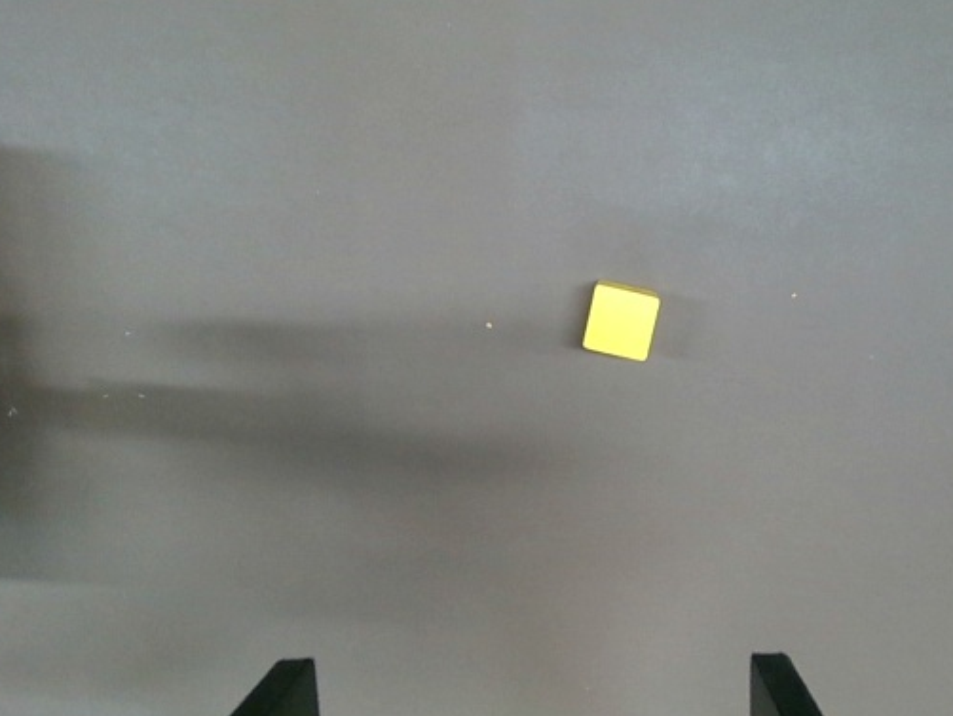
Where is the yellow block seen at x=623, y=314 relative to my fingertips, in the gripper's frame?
right: 4.4 centimeters, up: 8.0 centimeters, forward: 39.5 centimeters
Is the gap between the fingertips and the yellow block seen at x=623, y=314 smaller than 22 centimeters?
no
